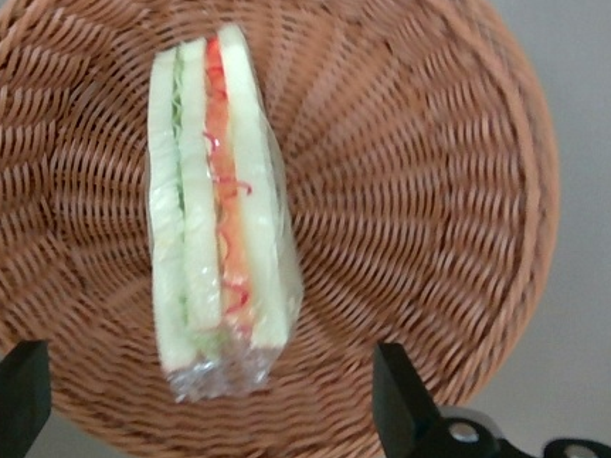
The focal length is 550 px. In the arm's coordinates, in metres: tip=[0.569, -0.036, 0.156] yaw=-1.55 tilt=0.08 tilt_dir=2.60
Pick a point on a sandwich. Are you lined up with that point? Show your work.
Sandwich: at (221, 209)
Spot straight below the gripper: (225, 302)
Error right in the picture ~ -0.003 m
Error up in the picture ~ 0.027 m
Picture right, in the arm's axes = (cos(yaw), sin(yaw)) = (cos(-1.55), sin(-1.55)) = (0.021, -1.000)
Picture up, in the arm's axes = (-sin(yaw), cos(yaw)) = (1.000, 0.021)
Move = error right * picture right + error up * picture up = -0.003 * (0.021, -1.000) + 0.027 * (1.000, 0.021) = (0.027, 0.004) m
Target = tip + move = (0.569, -0.036) + (0.027, 0.004) = (0.596, -0.032) m
Length of the move = sqrt(0.027**2 + 0.004**2) = 0.027 m
Lined up (within 0.02 m)? 0.027 >= 0.02, so no
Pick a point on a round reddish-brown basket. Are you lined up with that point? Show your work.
Round reddish-brown basket: at (437, 183)
Spot straight below the gripper: (225, 302)
Error right in the picture ~ 0.104 m
Error up in the picture ~ 0.014 m
Picture right, in the arm's axes = (cos(yaw), sin(yaw)) = (cos(-1.55), sin(-1.55)) = (0.021, -1.000)
Picture up, in the arm's axes = (-sin(yaw), cos(yaw)) = (1.000, 0.021)
Move = error right * picture right + error up * picture up = 0.104 * (0.021, -1.000) + 0.014 * (1.000, 0.021) = (0.016, -0.104) m
Target = tip + move = (0.569, -0.036) + (0.016, -0.104) = (0.585, -0.140) m
Length of the move = sqrt(0.016**2 + (-0.104)**2) = 0.105 m
Lined up (within 0.02 m)? 0.105 >= 0.02, so no
